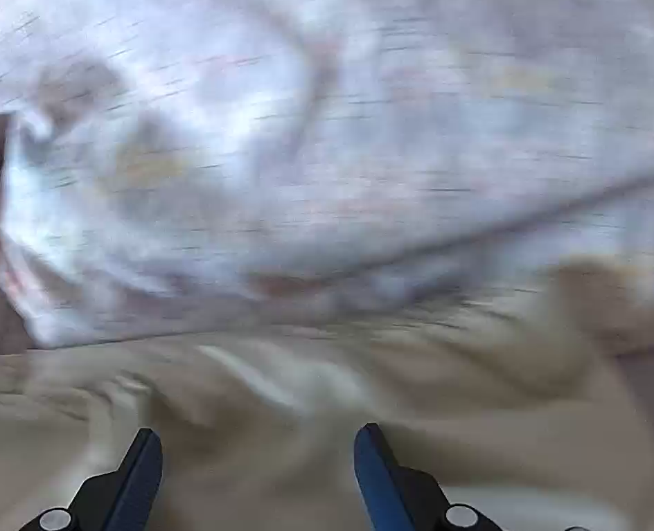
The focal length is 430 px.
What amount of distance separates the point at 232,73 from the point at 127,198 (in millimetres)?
91

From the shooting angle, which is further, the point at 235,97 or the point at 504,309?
the point at 504,309

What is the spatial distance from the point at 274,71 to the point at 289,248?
0.288ft

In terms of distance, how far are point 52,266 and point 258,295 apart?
13.1cm

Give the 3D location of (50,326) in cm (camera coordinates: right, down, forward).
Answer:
(-18.0, 3.6, 23.4)

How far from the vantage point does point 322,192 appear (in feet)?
0.651

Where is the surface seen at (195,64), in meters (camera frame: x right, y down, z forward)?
(-0.055, -0.092, 0.170)

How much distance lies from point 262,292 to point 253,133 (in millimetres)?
86

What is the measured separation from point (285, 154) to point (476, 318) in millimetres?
154

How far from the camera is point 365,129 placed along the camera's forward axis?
0.605 ft

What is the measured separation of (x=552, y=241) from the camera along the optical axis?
0.714ft

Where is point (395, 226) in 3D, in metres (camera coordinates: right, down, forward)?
(0.033, -0.020, 0.206)

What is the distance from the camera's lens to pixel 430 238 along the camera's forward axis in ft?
0.684

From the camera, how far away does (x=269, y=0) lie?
16.6 cm

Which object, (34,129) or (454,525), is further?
(34,129)

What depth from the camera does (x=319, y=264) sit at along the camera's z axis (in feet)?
0.714

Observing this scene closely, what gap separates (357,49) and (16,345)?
0.959 ft

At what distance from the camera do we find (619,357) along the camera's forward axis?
0.263 metres

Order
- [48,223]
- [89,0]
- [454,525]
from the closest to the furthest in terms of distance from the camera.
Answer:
[454,525] < [89,0] < [48,223]

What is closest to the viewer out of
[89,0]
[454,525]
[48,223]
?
[454,525]

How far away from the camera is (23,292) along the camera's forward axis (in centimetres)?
23.2

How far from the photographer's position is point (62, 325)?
0.763 feet
